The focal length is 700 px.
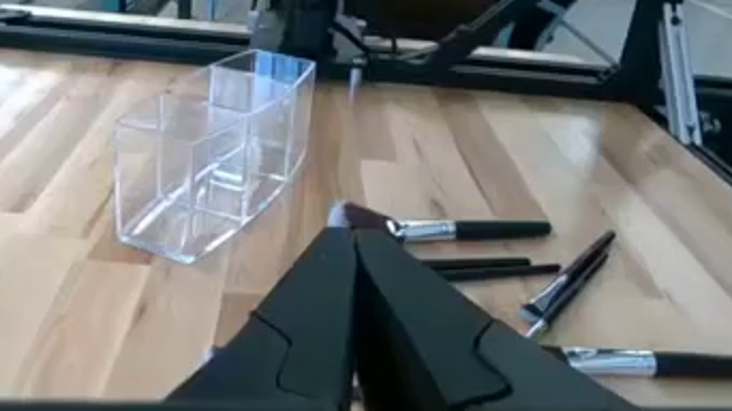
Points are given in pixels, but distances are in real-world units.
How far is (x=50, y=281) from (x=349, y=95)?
399 millimetres

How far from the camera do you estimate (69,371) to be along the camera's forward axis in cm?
31.5

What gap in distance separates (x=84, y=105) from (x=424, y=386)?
0.590 m

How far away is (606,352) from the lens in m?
0.377

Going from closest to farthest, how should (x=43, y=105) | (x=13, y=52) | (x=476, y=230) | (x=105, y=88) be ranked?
(x=476, y=230) → (x=43, y=105) → (x=105, y=88) → (x=13, y=52)

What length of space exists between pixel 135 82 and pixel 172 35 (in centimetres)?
12.5

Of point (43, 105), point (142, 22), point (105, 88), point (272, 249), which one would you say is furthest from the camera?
point (142, 22)

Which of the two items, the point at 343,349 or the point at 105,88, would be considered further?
the point at 105,88

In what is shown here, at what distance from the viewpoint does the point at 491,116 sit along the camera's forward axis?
69.3cm

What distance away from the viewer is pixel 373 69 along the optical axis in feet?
2.431

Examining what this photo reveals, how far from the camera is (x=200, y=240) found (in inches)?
16.74

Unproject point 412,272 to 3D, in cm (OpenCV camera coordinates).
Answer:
(0.6, 0.8, 8.9)

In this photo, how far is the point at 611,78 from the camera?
2.524 ft

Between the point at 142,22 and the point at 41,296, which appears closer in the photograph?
the point at 41,296

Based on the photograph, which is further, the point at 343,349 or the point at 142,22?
the point at 142,22

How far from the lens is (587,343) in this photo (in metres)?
0.391

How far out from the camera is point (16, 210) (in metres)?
0.427

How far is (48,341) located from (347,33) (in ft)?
1.651

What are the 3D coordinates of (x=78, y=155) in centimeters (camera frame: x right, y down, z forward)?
(-21.8, -3.8, 50.5)

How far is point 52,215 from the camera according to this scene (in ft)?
1.405

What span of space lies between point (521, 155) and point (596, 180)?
64 mm

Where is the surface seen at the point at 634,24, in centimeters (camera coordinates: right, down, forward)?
(28.0, -19.1, 74.2)

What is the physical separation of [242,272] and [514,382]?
0.350 meters
